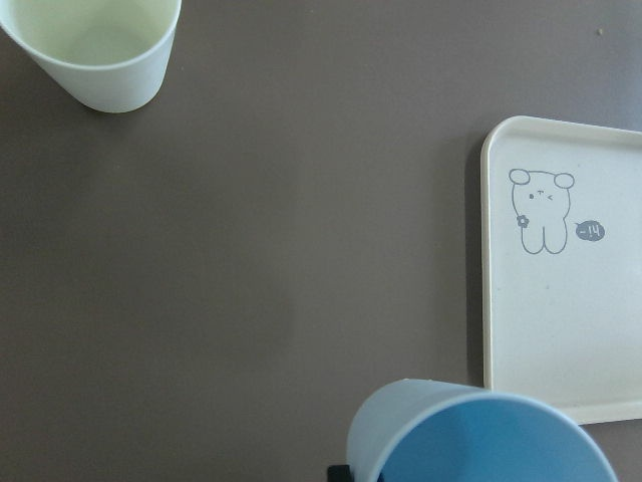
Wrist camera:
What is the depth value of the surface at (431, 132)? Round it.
Depth: 33 centimetres.
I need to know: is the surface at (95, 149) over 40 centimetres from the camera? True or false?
false
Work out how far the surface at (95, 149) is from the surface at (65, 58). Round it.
approx 5 centimetres
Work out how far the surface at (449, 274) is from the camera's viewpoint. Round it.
33 centimetres from the camera.
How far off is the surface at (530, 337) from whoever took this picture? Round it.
Somewhere near 34 centimetres.
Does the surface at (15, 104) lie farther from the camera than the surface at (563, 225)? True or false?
false
